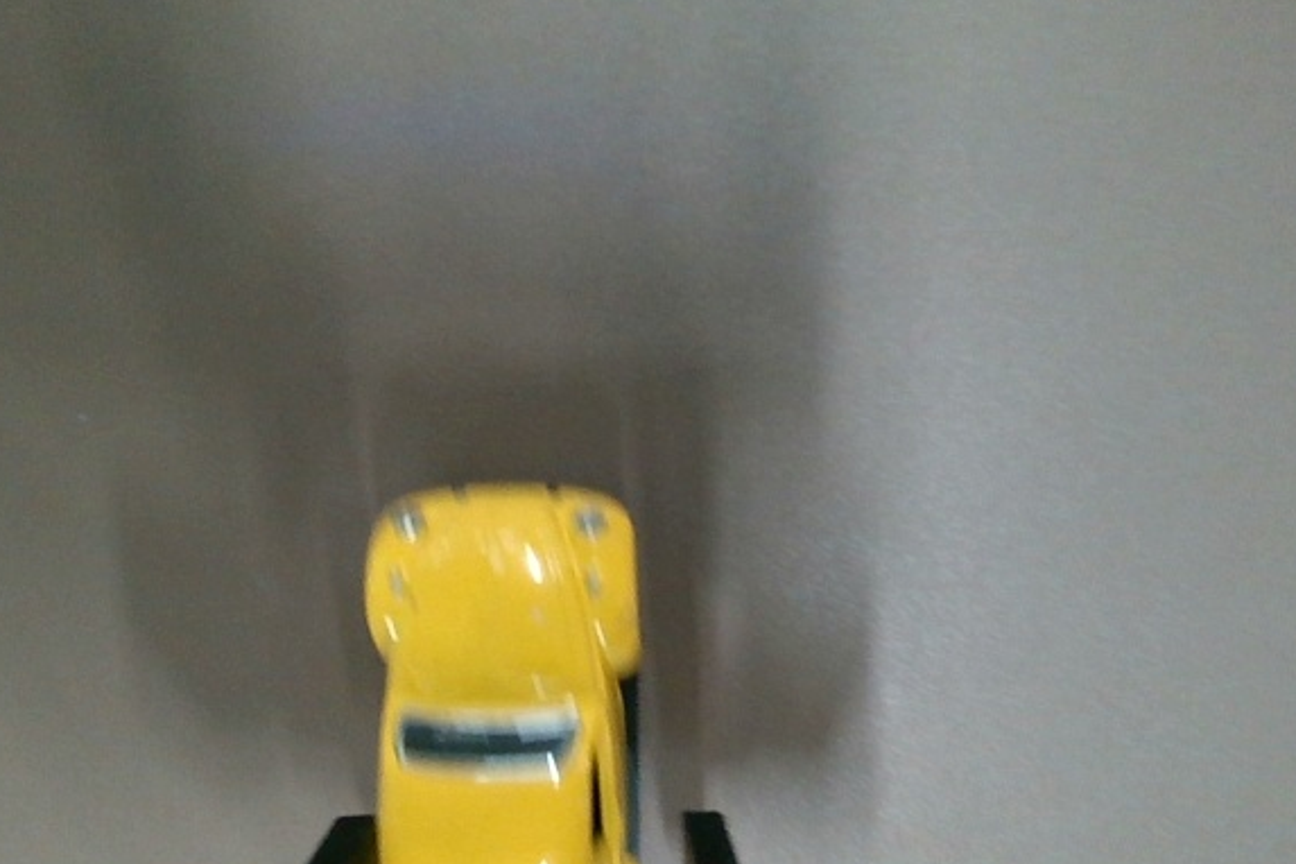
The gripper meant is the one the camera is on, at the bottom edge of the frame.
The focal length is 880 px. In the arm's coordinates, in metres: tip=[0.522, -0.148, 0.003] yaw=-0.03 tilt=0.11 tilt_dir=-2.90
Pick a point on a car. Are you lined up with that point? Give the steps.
Car: pixel (505, 776)
Where the gripper would land: (531, 849)
Error right in the image: about 0.002 m
Error up in the image: about 0.029 m
Image right, in the arm's axes = (cos(yaw), sin(yaw)) = (cos(-0.03), sin(-0.03)) = (1.000, -0.030)
Image up, in the arm's axes = (-sin(yaw), cos(yaw)) = (0.030, 1.000)
Move = error right * image right + error up * image up = 0.002 * (1.000, -0.030) + 0.029 * (0.030, 1.000) = (0.003, 0.029) m
New position = tip + move = (0.522, -0.148) + (0.003, 0.029) = (0.525, -0.119) m
Distance to move = sqrt(0.003^2 + 0.029^2) = 0.029 m
Lined up (within 0.02 m)? 0.029 >= 0.02, so no
